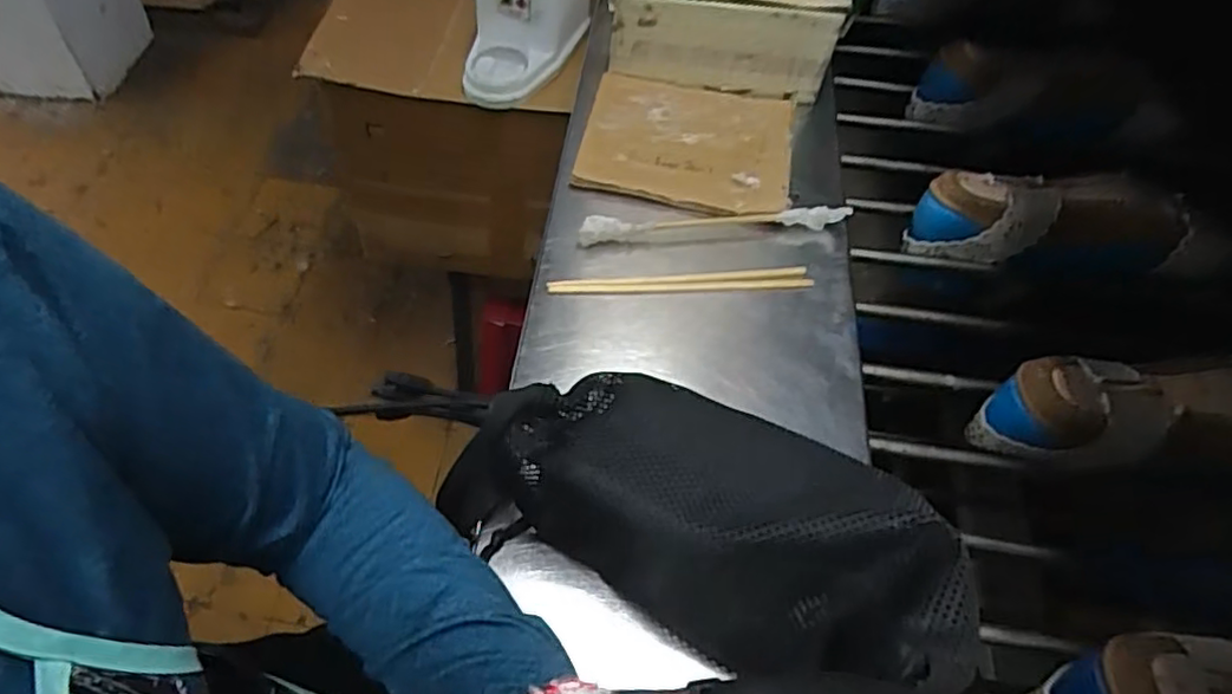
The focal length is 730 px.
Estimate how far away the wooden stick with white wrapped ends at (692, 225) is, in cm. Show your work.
Endpoints: (579, 231), (845, 220)
True size ≈ 20.6 cm
Size in pixels = sqrt((845 - 579)^2 + (231 - 220)^2) = 266 px
Depth = focal length * true size / size in pixels = 730 * 20.6 / 266 = 56.5 cm
